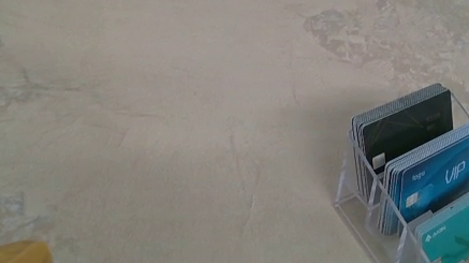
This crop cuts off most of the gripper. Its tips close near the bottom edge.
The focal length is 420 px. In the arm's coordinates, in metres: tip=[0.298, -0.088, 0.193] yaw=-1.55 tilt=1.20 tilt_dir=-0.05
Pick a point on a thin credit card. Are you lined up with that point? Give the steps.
Thin credit card: pixel (446, 233)
Spot straight below the gripper: below the image
Error right in the image ~ 0.146 m
Error up in the image ~ 0.077 m
Image right, in the arm's axes = (cos(yaw), sin(yaw)) = (cos(-1.55), sin(-1.55)) = (0.021, -1.000)
Image up, in the arm's axes = (-sin(yaw), cos(yaw)) = (1.000, 0.021)
Move = error right * image right + error up * image up = 0.146 * (0.021, -1.000) + 0.077 * (1.000, 0.021) = (0.080, -0.144) m
Goal = tip + move = (0.298, -0.088) + (0.080, -0.144) = (0.378, -0.232) m
Length of the move = sqrt(0.080**2 + (-0.144)**2) = 0.165 m
Lined up (within 0.02 m)? 0.165 >= 0.02, so no
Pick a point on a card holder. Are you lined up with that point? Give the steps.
Card holder: pixel (399, 257)
Spot straight below the gripper: below the image
Error right in the image ~ 0.120 m
Error up in the image ~ 0.068 m
Image right, in the arm's axes = (cos(yaw), sin(yaw)) = (cos(-1.55), sin(-1.55)) = (0.021, -1.000)
Image up, in the arm's axes = (-sin(yaw), cos(yaw)) = (1.000, 0.021)
Move = error right * image right + error up * image up = 0.120 * (0.021, -1.000) + 0.068 * (1.000, 0.021) = (0.071, -0.119) m
Goal = tip + move = (0.298, -0.088) + (0.071, -0.119) = (0.369, -0.207) m
Length of the move = sqrt(0.071**2 + (-0.119)**2) = 0.139 m
Lined up (within 0.02 m)? 0.139 >= 0.02, so no
